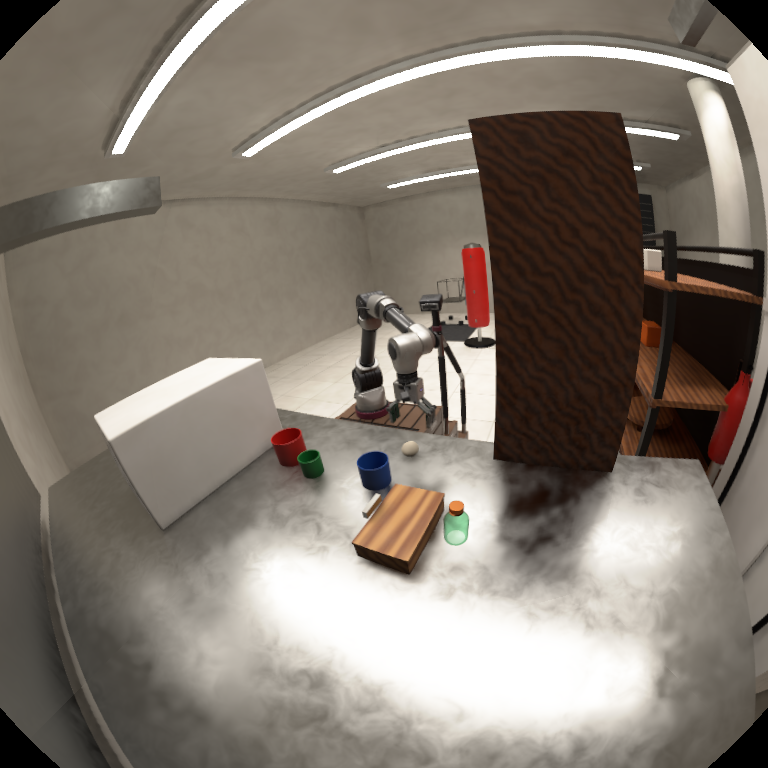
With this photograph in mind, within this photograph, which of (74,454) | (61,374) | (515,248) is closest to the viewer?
(515,248)

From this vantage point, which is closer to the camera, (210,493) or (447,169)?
(210,493)

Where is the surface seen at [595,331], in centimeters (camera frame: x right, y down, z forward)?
(52.6, -13.0, 61.7)

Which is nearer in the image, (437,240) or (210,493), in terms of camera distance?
(210,493)

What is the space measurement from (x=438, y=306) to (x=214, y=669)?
4.850 feet

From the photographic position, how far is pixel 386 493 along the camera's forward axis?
851mm

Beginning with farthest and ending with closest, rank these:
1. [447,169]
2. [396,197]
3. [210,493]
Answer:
[396,197] > [447,169] > [210,493]

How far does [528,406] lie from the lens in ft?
2.581

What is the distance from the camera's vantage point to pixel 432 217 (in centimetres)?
739.0

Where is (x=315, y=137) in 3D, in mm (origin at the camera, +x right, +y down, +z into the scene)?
(-906, -3259, 2999)

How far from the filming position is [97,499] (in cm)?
85.4

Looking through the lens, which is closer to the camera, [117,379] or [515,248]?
[515,248]

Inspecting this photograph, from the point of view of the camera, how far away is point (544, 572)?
0.506 metres

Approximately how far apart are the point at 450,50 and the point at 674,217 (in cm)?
690.6

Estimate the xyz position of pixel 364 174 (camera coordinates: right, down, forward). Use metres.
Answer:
(-0.389, -4.175, 5.026)

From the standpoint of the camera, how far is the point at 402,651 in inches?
16.11

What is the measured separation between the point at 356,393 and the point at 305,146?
390.6cm

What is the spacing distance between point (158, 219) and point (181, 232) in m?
0.498

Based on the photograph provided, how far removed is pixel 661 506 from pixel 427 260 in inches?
331.01

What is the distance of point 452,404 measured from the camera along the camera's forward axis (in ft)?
10.898

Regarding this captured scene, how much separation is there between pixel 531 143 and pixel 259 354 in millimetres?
5892

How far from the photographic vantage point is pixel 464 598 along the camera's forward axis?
50.0 cm

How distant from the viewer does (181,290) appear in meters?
4.036
